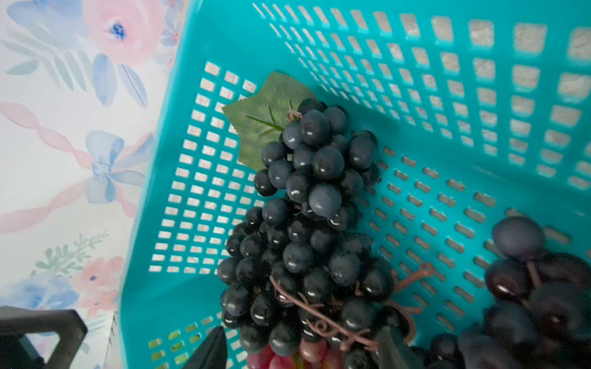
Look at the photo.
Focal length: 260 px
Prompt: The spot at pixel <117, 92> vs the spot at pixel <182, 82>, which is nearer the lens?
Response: spot at pixel <182, 82>

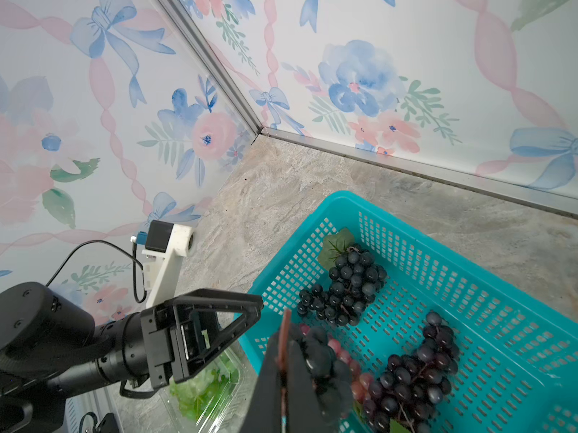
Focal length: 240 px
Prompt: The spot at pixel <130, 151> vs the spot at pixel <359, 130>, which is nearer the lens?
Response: spot at pixel <359, 130>

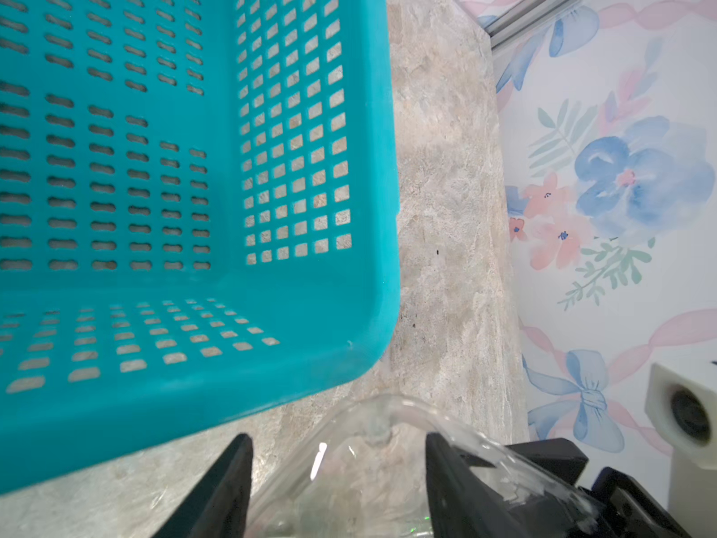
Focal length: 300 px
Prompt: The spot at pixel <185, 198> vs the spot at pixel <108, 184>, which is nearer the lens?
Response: spot at pixel <108, 184>

